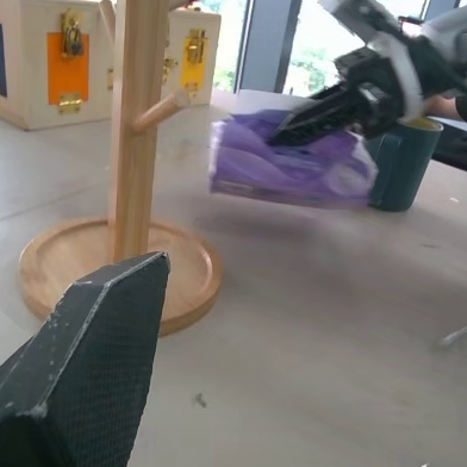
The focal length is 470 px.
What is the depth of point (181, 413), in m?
0.219
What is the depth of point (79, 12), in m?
0.435
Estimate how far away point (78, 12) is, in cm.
43.4
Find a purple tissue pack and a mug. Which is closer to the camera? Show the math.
Purple tissue pack: pixel (331, 172), depth ≈ 36.7 cm
Mug: pixel (400, 153), depth ≈ 45.7 cm
Comparison: 36.7 < 45.7
Answer: purple tissue pack
